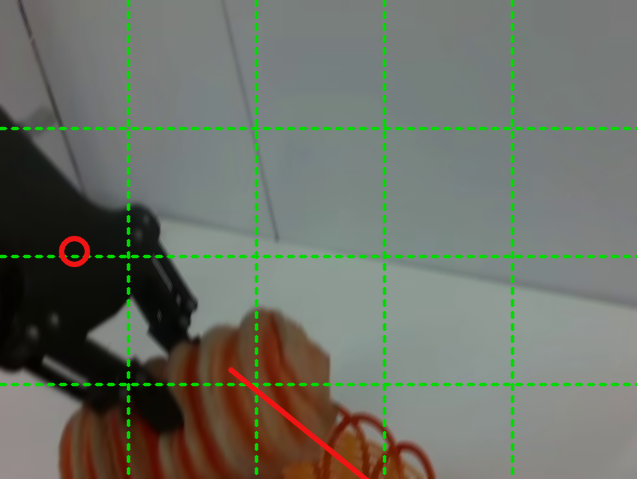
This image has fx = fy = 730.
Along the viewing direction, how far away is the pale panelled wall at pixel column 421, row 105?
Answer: 20.7 in
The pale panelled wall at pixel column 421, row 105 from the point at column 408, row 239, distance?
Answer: 4.6 in
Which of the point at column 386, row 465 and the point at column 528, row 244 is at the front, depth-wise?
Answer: the point at column 386, row 465
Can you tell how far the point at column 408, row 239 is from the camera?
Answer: 23.4 in
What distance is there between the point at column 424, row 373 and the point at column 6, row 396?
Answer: 12.1 in
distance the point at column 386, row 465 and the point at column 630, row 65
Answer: 10.3 in
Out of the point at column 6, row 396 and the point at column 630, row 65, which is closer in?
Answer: the point at column 630, row 65
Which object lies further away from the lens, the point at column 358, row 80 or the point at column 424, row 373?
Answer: the point at column 358, row 80
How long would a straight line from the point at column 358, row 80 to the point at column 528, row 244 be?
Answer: 6.9 in
